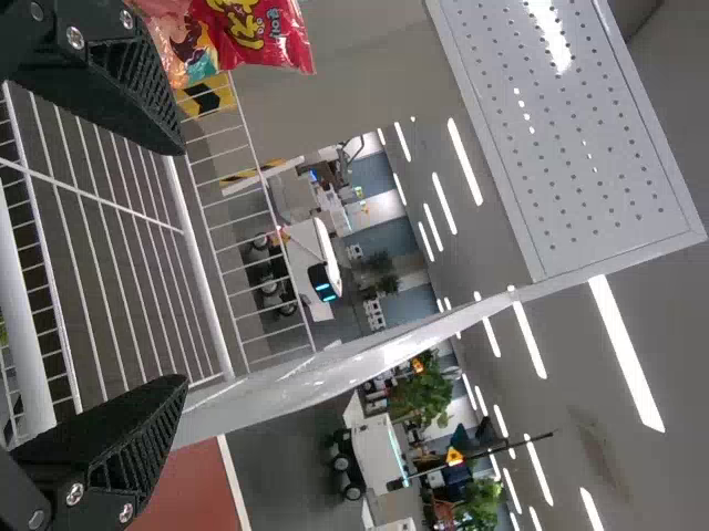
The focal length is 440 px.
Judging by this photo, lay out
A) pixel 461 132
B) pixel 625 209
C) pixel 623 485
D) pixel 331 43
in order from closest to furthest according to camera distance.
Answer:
1. pixel 625 209
2. pixel 331 43
3. pixel 623 485
4. pixel 461 132

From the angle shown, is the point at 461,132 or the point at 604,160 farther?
the point at 461,132

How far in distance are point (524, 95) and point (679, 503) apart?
4.142m

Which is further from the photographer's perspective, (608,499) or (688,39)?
(608,499)

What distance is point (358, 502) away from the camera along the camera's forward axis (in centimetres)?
504.9

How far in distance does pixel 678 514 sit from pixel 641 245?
4.182m

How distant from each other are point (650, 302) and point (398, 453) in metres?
2.918

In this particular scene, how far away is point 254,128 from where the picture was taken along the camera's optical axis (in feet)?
6.283

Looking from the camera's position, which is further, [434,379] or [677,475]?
[434,379]

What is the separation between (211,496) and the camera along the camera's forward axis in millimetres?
2173

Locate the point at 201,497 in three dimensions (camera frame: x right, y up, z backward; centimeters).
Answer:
(-76.3, -113.5, -208.6)

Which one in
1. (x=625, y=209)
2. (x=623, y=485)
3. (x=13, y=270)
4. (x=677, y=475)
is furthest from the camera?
(x=623, y=485)

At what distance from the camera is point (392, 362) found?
0.254 m

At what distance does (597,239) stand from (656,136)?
13.4cm

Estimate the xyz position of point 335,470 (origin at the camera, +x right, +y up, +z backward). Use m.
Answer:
(-0.255, -2.189, -4.558)

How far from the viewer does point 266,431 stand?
317.3 cm

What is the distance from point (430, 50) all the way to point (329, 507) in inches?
150.19

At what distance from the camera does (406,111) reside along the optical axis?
7.351 ft

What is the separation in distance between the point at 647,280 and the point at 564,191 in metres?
2.750

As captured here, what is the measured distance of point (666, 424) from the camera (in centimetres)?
307.9

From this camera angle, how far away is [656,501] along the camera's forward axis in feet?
12.126

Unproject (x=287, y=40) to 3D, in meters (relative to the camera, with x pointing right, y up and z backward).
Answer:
(-0.079, 0.245, -0.477)

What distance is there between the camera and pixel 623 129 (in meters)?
0.475
